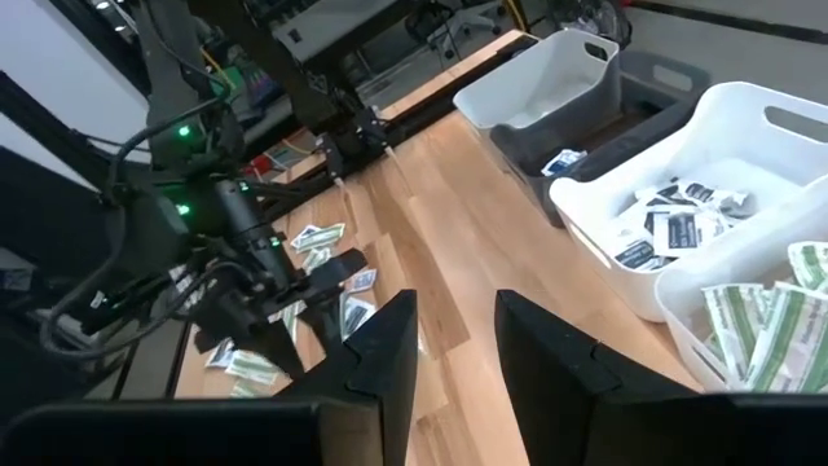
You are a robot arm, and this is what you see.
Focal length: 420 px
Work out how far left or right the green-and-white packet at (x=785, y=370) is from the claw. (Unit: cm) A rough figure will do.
My estimate is 21 cm to the right.
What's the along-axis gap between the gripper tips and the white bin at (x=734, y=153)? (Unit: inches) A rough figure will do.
The white bin at (x=734, y=153): 12 in.
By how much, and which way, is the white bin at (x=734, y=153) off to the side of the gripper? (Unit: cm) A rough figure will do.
Close to 29 cm to the right.
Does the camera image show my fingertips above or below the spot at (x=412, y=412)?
In the camera image, the fingertips are above the spot at (x=412, y=412).
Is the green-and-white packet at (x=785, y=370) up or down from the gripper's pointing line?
Move down.
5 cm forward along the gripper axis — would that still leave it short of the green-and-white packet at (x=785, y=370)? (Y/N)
Y
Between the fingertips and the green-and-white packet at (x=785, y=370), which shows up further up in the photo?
In the photo, the fingertips appear further up.
